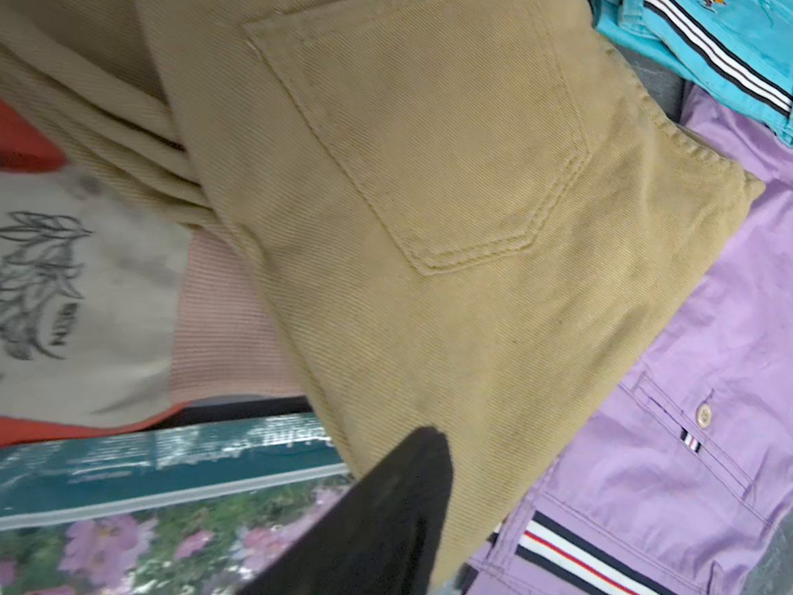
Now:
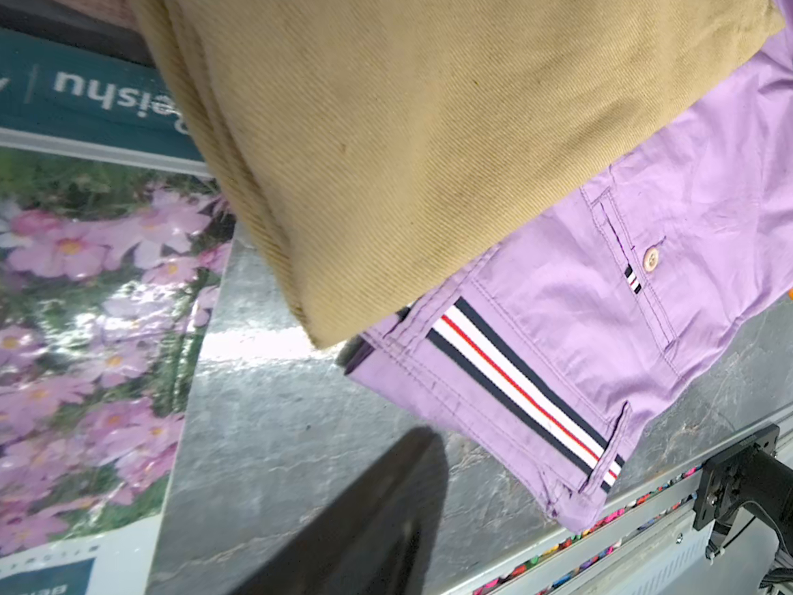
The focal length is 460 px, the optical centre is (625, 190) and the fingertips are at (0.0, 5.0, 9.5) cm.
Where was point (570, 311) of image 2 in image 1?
[635, 492]
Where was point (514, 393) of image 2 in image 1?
[601, 582]
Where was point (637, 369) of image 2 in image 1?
[718, 525]
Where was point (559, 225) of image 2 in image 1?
[607, 420]
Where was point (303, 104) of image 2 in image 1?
[396, 429]
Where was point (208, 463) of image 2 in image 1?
out of view
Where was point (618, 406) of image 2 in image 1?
[706, 569]
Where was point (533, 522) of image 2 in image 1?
out of view
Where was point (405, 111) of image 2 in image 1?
[466, 392]
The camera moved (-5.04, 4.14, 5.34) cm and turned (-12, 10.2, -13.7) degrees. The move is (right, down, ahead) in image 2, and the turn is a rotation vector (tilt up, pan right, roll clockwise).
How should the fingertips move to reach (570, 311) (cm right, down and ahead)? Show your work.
Match in image 1: (635, 492)
Lens distortion: small
With the camera's turn undone = (635, 492) rotated by (12, -10.2, 13.7) degrees = (501, 360)
Disparity in x = 501 - 570 = -69 px
Pixels from centre = 501 - 625 = -124 px
Depth = (focal length · move right - pixels from centre · move ahead) / disparity = (460 · (-5.04) - (-124) · 5.34) / (-69) = (-2318.4 - (-662.16)) / (-69) = -1656.24 / (-69) = 24.0 cm
Right of the camera ≈ -2.9 cm
Down from the camera ≈ 5.9 cm
Offset = (right, down, depth) - fingertips = (-2.9, 5.9, 24.0) - (0.0, 5.0, 9.5) = (-2.9, 0.9, 14.5) cm
Would closing now pinch that exact spot? no
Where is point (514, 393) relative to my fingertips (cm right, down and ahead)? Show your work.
Match in image 1: (601, 582)
Lens distortion: small
With the camera's turn undone = (601, 582) rotated by (12, -10.2, 13.7) degrees = (453, 427)
Disparity in x = 453 - 514 = -61 px
Pixels from centre = 453 - 625 = -172 px
Depth = (focal length · move right - pixels from centre · move ahead) / disparity = (460 · (-5.04) - (-172) · 5.34) / (-61) = (-2318.4 - (-918.48)) / (-61) = -1399.92 / (-61) = 22.9 cm
Right of the camera ≈ -5.6 cm
Down from the camera ≈ 9.5 cm
Offset = (right, down, depth) - fingertips = (-5.6, 9.5, 22.9) - (0.0, 5.0, 9.5) = (-5.6, 4.5, 13.4) cm
Would closing now pinch that exact spot? no
